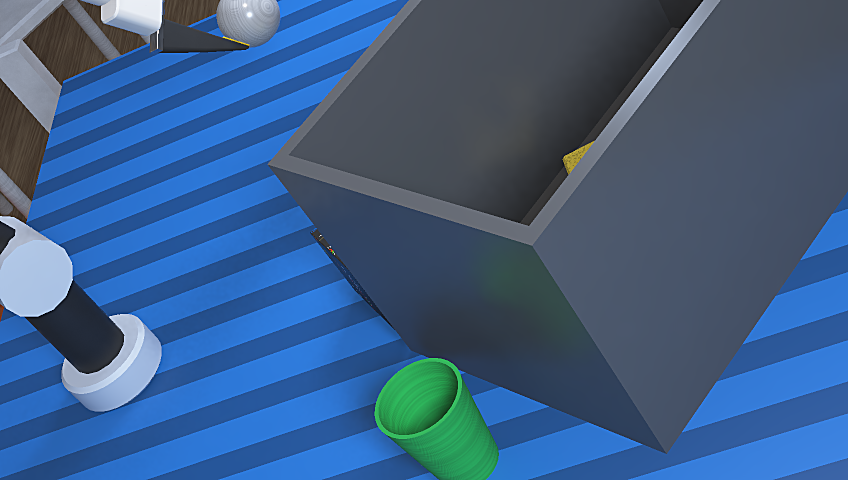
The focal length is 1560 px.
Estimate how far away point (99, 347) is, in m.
1.338
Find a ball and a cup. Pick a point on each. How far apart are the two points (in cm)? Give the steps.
Ball: at (248, 20), depth ≈ 133.9 cm
Cup: at (426, 403), depth ≈ 111.9 cm
Offset in the image plane ≈ 34.2 cm
Depth offset = 133.9 − 111.9 = 22.0 cm
Straight-line distance = √(offset in the image plane² + depth offset²) = √(34.2² + 22.0²) = 40.7 cm
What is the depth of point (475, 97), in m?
1.204
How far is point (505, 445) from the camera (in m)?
1.122
